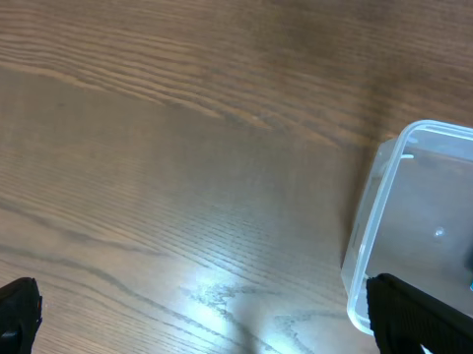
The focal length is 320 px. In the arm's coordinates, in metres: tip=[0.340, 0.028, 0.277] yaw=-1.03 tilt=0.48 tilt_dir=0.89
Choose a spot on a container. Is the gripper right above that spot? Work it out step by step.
Container: at (444, 192)
Going straight down, the gripper lands at: (254, 203)
Offset right in the image ≈ 0.205 m
Offset up in the image ≈ 0.018 m
Image right, in the arm's axes = (cos(yaw), sin(yaw)) = (cos(-1.03), sin(-1.03)) = (0.515, -0.857)
Image up, in the arm's axes = (-sin(yaw), cos(yaw)) = (0.857, 0.515)
Move = offset right · image right + offset up · image up = 0.205 · (0.515, -0.857) + 0.018 · (0.857, 0.515) = (0.121, -0.166) m
Target = tip + move = (0.340, 0.028) + (0.121, -0.166) = (0.461, -0.138) m
Length of the move = √(0.121² + (-0.166)²) = 0.205 m
Lined up (within 0.02 m)? 0.205 ≥ 0.02, so no
